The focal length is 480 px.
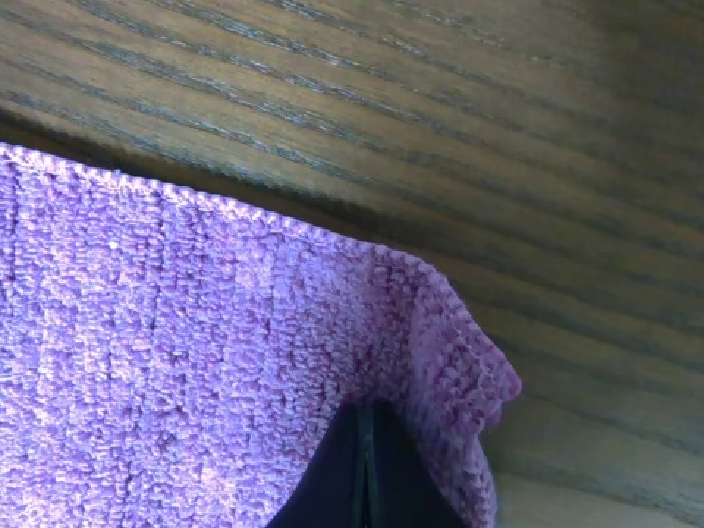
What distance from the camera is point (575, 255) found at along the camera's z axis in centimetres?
9.1

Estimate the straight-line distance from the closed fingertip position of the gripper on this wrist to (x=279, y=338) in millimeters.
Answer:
25

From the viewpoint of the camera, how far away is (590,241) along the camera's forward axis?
0.295 ft

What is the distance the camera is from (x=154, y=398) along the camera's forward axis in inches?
3.79

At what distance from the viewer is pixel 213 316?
3.66 inches

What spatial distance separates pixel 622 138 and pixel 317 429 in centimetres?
8.1

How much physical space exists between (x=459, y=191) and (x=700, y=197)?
45mm

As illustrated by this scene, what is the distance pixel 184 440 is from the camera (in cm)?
9.8

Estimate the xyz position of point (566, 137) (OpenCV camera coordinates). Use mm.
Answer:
(40, -24, 88)

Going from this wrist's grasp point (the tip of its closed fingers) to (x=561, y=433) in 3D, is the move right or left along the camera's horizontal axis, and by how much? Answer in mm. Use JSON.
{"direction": "right", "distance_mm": 41}

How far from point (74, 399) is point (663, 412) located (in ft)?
0.391

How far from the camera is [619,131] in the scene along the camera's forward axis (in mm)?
87

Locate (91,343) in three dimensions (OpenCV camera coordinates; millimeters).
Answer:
(-52, 16, 95)

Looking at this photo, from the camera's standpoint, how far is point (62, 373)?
3.80 inches

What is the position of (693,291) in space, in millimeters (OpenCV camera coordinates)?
(66, 5, 90)

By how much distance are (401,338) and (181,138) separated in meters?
0.057

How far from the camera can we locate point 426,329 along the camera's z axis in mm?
88

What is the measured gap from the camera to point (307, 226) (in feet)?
0.293

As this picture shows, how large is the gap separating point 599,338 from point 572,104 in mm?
45

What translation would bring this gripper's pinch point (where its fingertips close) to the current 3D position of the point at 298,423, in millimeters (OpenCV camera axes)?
(-12, -2, 1)

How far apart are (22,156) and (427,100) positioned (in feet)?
0.253
